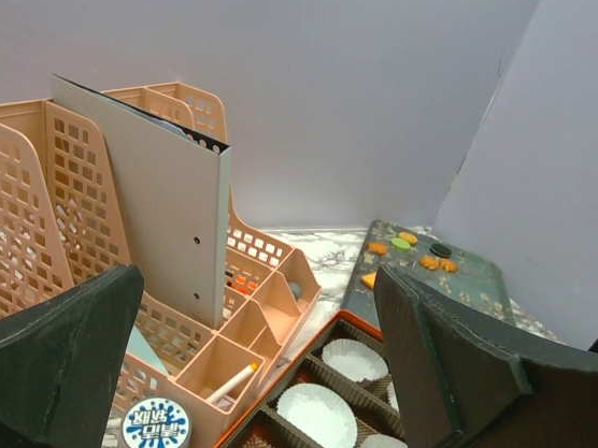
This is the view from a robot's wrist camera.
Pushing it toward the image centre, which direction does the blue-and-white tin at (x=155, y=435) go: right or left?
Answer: Right
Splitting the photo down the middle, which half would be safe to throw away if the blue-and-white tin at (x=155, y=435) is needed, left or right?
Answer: Right
